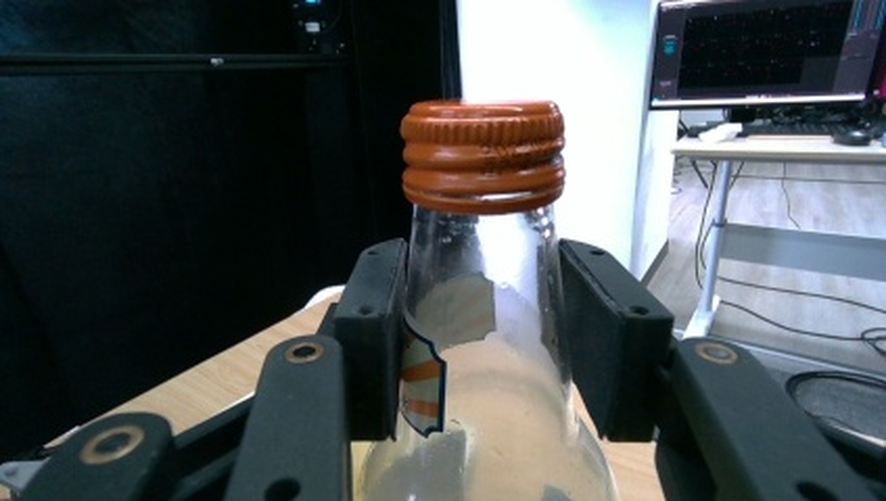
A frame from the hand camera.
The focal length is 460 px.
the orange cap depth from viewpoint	7.3cm
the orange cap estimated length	2.7cm
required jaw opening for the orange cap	1.7cm
